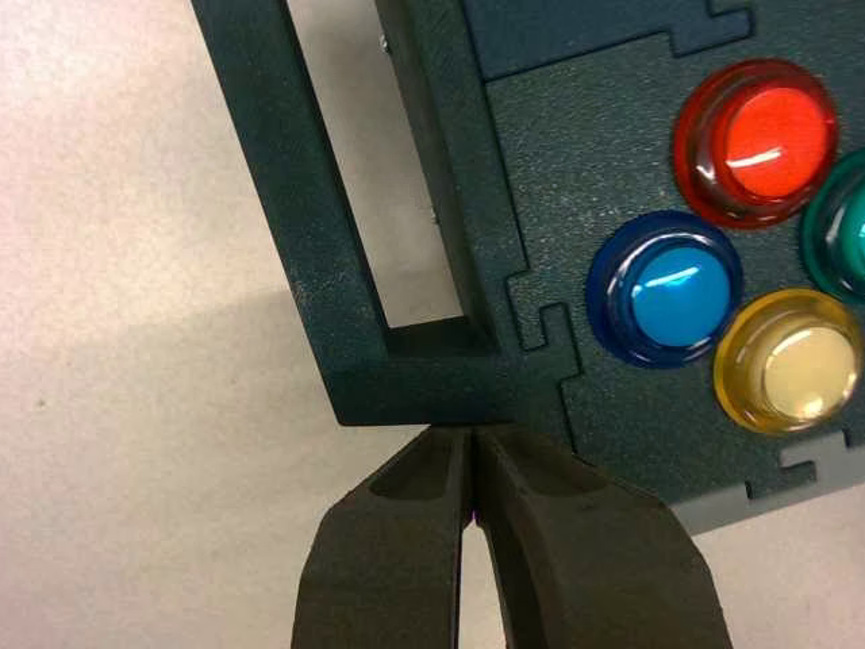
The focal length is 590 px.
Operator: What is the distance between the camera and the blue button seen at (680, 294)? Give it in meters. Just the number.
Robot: 0.114
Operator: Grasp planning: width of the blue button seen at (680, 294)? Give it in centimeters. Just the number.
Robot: 2.0
